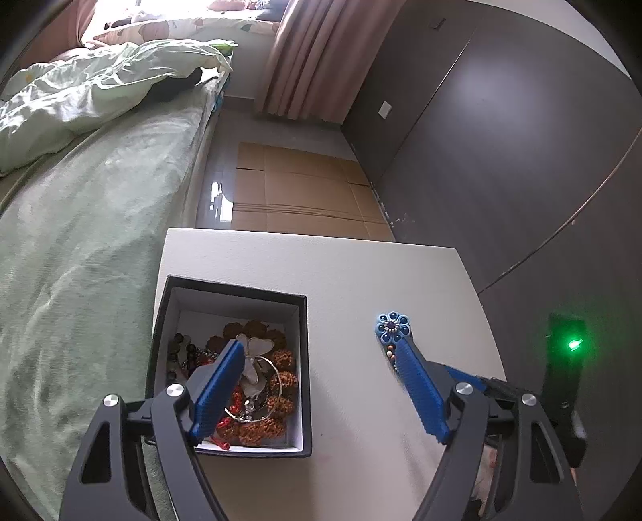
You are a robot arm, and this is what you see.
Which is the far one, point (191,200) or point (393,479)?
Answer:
Out of point (191,200) and point (393,479), the one further from the camera is point (191,200).
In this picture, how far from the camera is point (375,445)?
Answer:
Point (375,445) sits 189mm from the camera.
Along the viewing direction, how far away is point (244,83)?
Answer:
The range from the camera to point (244,83) is 1131mm.
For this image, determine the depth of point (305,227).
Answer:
From the lens, point (305,227) is about 931mm away.
